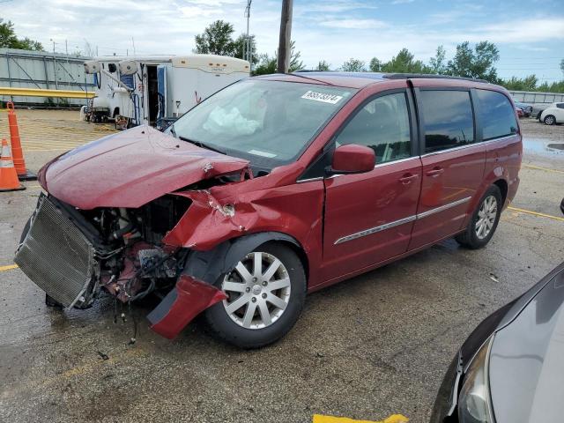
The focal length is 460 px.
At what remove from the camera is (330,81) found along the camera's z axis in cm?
378

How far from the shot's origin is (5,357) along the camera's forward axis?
2.82 metres

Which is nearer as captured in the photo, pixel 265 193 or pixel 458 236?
pixel 265 193

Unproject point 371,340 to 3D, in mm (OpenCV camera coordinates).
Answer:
(632, 912, 3271)

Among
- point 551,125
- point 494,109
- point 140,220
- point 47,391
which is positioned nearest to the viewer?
point 47,391

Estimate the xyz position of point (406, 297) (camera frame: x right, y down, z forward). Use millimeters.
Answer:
(1077, 742, 3998)

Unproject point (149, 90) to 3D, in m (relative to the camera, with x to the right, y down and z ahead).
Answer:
(-4.52, -4.13, 15.77)

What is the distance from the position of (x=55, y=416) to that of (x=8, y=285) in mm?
1797

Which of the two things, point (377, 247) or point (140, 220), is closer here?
point (140, 220)

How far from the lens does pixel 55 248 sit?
3.00m

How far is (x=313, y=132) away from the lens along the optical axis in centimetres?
328

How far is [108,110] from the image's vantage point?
18.6 meters

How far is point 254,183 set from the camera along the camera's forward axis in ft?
9.44

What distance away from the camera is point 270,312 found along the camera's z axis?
3.04 m

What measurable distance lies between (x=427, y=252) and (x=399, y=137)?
6.09ft

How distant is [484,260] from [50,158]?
848 centimetres

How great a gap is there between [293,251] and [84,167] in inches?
58.2

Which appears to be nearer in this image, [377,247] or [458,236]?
[377,247]

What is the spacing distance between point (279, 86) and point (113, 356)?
2.43 meters

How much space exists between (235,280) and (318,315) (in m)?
0.97

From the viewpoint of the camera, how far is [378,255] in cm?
378

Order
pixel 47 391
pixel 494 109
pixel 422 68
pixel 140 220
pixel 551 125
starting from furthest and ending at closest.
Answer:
pixel 422 68 > pixel 551 125 > pixel 494 109 > pixel 140 220 > pixel 47 391

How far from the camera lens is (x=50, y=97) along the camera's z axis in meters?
22.3
